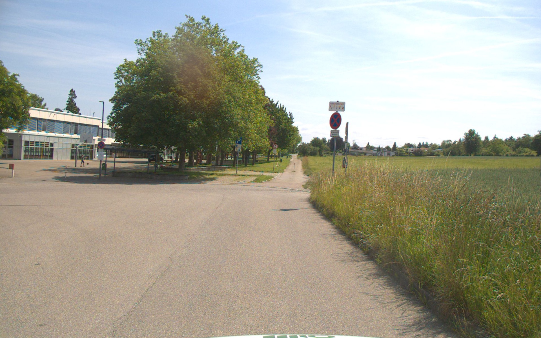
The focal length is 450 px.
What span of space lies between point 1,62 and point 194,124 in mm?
15061

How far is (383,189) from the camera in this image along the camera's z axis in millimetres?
8416

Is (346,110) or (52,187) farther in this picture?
(52,187)

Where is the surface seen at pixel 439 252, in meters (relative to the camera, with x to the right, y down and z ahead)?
(1.71, 0.85, 4.72)

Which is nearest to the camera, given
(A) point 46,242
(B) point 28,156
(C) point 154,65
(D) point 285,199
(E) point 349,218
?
(A) point 46,242

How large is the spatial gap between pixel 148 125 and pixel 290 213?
24231 mm

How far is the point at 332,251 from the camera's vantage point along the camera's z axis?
8.05 metres

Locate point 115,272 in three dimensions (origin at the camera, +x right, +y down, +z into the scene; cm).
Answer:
(-224, 142, 639)

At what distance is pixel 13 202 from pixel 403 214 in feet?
53.4

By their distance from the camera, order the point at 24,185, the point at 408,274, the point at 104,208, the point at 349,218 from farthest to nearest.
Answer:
1. the point at 24,185
2. the point at 104,208
3. the point at 349,218
4. the point at 408,274

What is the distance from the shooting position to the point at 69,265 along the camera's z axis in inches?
270

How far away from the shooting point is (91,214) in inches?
535

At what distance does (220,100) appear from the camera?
36482 mm

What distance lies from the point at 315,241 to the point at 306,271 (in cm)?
246

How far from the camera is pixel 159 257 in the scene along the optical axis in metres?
7.49

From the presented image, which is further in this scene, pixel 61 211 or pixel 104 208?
pixel 104 208

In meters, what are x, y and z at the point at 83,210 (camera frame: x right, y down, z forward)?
(-6.21, 1.37, 14.74)

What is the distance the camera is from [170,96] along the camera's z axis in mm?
35452

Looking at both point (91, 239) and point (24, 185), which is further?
point (24, 185)

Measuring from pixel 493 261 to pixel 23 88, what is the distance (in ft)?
120

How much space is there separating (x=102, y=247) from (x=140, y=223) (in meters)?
3.29

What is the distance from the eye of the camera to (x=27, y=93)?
34.5 metres

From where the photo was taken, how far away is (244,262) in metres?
7.09
